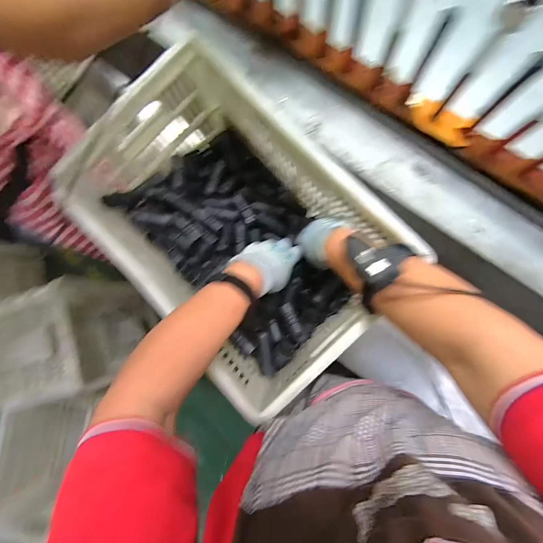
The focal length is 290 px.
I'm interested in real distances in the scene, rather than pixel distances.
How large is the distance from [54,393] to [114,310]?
27.24 inches

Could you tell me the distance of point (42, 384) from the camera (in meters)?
0.836

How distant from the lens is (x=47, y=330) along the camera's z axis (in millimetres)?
813

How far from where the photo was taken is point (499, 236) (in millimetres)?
431

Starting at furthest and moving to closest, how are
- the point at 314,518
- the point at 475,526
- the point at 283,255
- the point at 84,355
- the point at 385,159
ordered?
the point at 84,355
the point at 385,159
the point at 283,255
the point at 314,518
the point at 475,526

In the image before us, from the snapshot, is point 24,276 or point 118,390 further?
point 24,276

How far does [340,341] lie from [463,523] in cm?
23.0

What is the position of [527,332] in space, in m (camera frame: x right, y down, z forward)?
(0.200, 0.048, 0.225)

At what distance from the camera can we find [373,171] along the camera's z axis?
1.506ft

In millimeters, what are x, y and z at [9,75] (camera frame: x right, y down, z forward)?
(-383, -287, 421)

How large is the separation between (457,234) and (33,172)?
70.4cm

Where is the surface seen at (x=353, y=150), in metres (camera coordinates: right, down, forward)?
(0.146, -0.214, 0.510)

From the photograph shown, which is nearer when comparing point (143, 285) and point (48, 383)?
point (143, 285)

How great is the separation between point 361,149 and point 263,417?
0.456 metres

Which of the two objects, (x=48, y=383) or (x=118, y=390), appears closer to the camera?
(x=118, y=390)

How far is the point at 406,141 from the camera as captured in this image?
0.474 meters

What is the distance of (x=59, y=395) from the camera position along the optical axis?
830 mm

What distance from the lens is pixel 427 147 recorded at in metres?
0.460

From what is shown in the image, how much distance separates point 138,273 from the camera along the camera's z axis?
1.314 ft

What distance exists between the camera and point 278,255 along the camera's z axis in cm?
43.5

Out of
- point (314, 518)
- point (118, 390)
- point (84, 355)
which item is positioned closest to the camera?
point (314, 518)

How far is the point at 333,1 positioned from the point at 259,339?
0.494m

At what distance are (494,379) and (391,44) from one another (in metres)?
0.420
